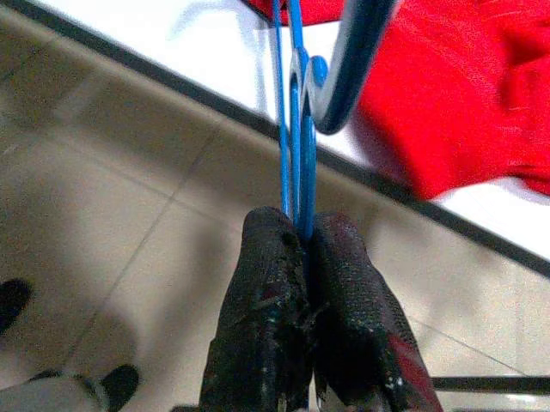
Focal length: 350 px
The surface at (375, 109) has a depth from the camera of 181 millimeters.
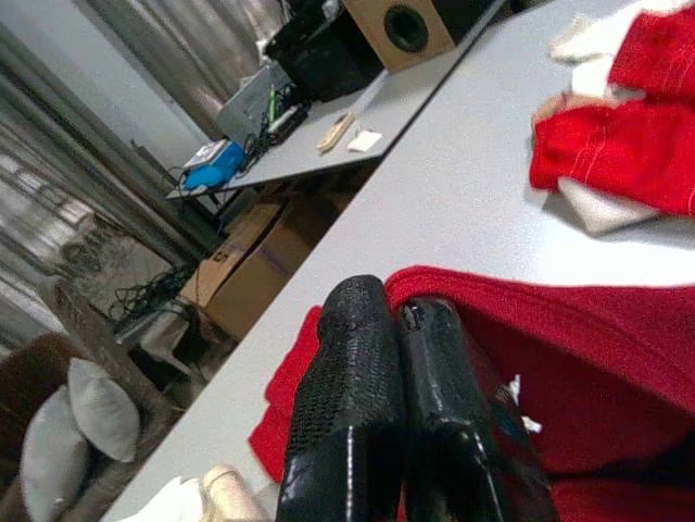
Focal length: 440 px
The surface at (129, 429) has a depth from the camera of 1185 millimeters.
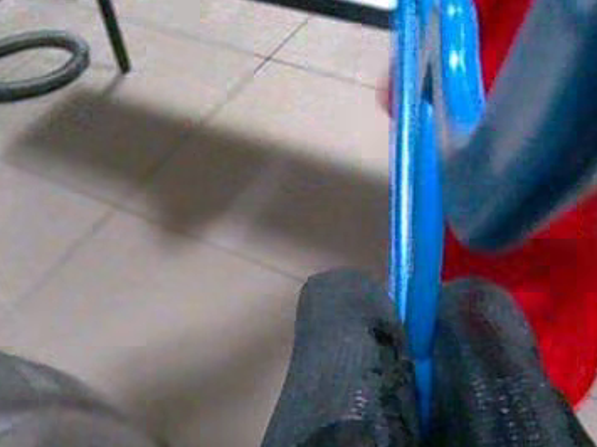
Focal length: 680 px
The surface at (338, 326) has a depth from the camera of 74 millimeters.
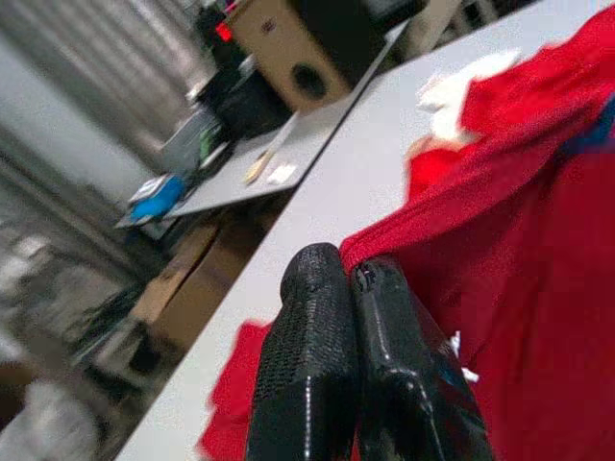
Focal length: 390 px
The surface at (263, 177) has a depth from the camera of 1003 millimeters.
